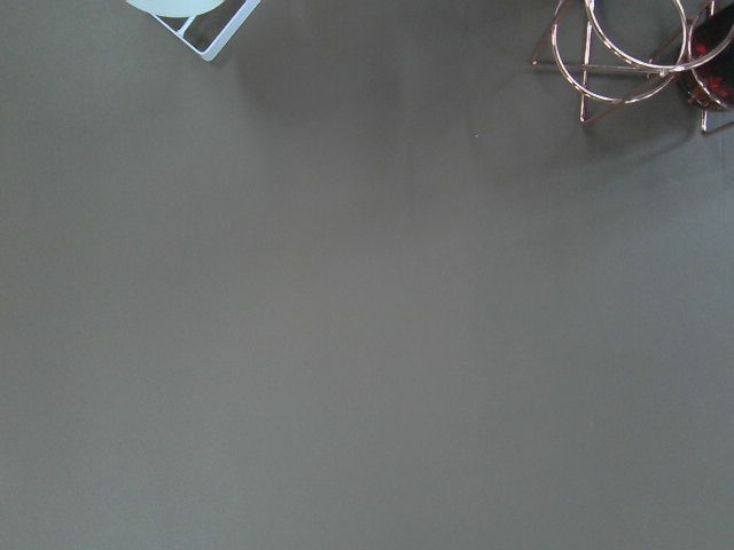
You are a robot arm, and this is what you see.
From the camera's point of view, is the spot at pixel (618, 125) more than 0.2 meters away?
yes
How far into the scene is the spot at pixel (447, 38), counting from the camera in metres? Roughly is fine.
0.41
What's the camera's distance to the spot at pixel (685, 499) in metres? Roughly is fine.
0.41
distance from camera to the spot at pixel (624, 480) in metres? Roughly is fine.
0.41
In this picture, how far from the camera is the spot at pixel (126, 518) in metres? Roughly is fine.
0.42
